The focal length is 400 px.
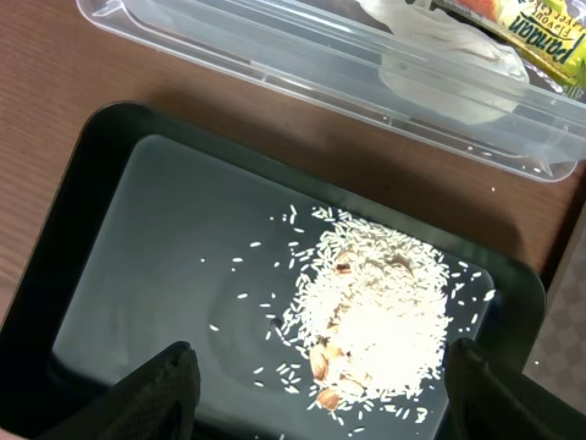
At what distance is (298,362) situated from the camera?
250 millimetres

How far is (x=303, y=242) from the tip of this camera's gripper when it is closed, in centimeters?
15.5

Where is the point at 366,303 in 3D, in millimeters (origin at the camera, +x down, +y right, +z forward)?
(52, 47, 246)

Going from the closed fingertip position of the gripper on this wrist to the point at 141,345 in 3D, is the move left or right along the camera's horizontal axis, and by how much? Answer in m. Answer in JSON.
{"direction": "left", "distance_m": 0.100}

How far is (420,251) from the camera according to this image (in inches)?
9.71

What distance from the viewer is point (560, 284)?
247 millimetres

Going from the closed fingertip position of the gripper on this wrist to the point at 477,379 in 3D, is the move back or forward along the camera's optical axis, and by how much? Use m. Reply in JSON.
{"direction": "back", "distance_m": 0.023}

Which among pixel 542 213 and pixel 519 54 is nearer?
pixel 519 54

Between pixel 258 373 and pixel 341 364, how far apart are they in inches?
2.07

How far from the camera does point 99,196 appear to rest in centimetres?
24.4

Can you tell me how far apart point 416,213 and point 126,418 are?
21.5 centimetres

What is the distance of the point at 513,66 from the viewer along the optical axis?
214mm

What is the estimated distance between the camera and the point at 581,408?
0.811 feet

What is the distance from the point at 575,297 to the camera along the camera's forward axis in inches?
9.72

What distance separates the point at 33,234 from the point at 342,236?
19.3cm

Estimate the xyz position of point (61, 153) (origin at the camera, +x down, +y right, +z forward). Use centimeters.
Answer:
(-4.1, -14.3, 25.5)

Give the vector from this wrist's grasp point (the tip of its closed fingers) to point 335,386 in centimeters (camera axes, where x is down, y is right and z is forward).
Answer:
(7.2, 2.2, 15.5)

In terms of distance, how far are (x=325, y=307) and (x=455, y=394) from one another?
0.165 m

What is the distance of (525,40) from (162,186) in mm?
241

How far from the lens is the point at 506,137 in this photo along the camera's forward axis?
229 mm

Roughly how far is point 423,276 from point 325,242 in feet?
0.216

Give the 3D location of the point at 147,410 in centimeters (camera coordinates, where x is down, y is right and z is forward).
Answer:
(3.6, -2.7, 7.6)

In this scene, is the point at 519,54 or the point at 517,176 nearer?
the point at 519,54

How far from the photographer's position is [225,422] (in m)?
0.253
